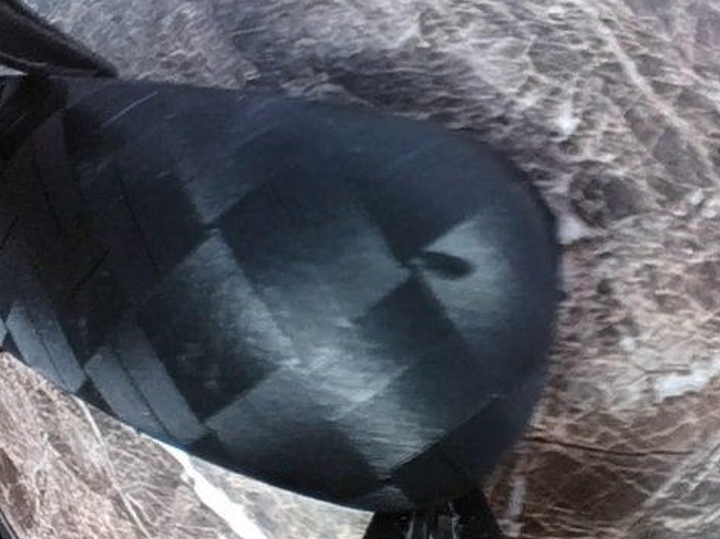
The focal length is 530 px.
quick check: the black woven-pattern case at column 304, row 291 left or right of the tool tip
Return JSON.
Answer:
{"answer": "left"}
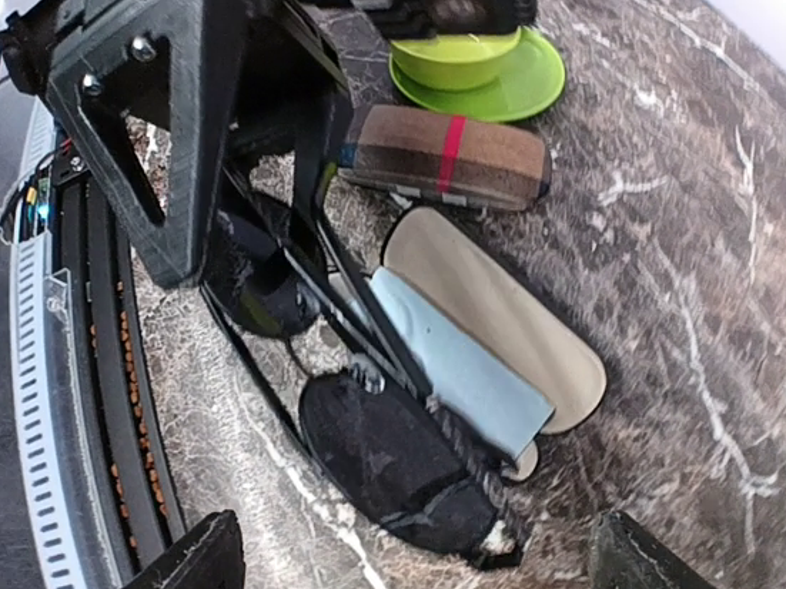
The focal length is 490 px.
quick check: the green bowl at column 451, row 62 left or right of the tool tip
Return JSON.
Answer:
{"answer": "right"}
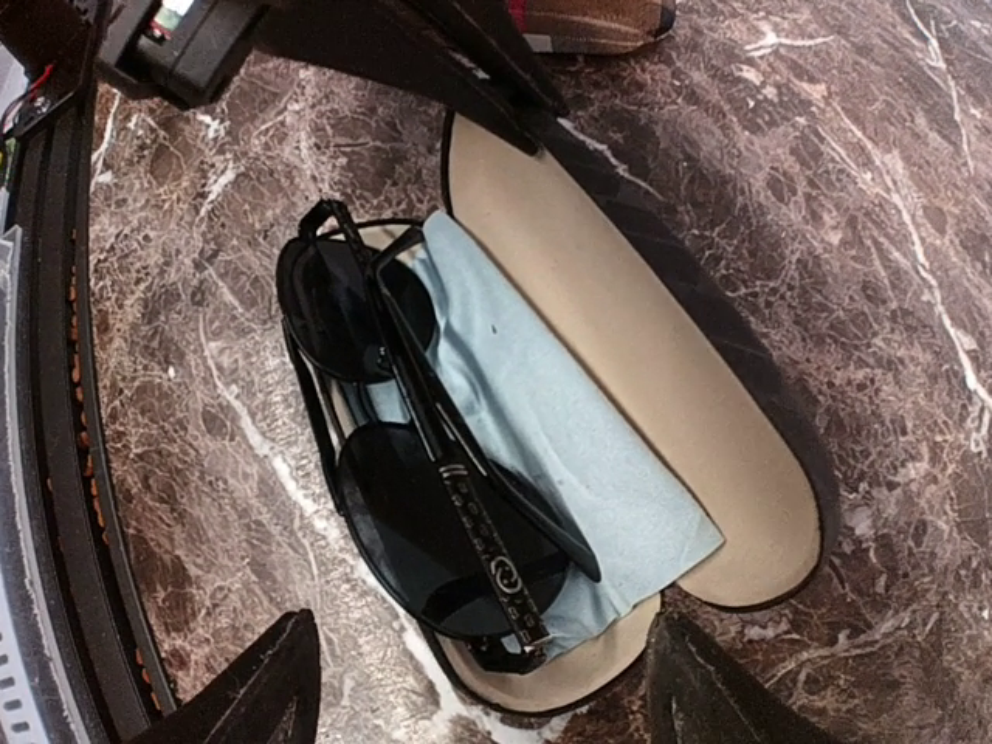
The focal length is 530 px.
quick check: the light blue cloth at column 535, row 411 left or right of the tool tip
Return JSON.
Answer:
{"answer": "right"}
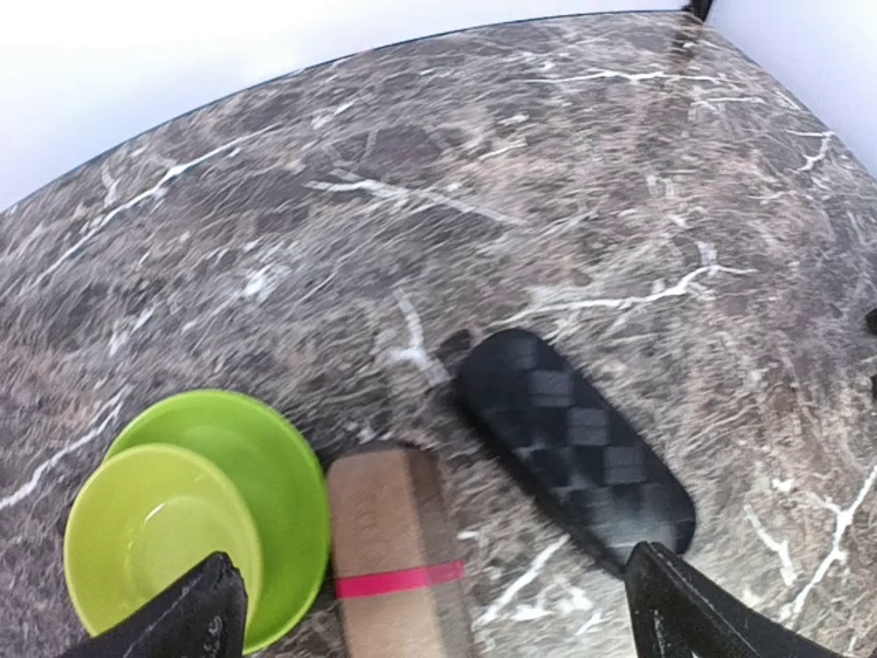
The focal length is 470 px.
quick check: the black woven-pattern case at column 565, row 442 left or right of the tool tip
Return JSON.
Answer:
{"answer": "right"}
